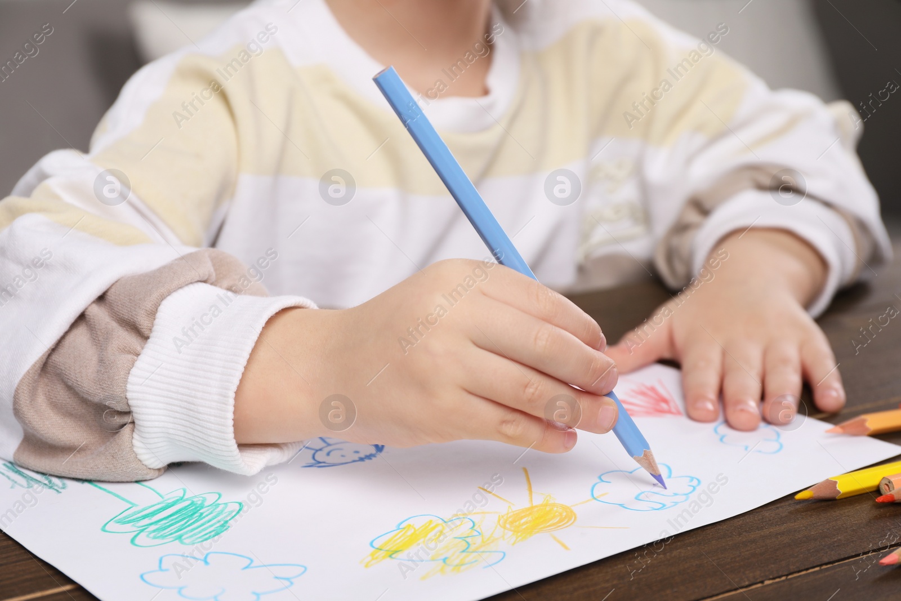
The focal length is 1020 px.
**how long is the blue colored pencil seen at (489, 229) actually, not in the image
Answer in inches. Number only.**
6.6

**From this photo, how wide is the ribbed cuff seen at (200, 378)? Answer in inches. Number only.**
2.5

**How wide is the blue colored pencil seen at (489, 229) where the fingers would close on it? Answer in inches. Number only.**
0.3

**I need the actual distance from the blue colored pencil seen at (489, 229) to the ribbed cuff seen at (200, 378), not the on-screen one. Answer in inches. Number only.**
4.3

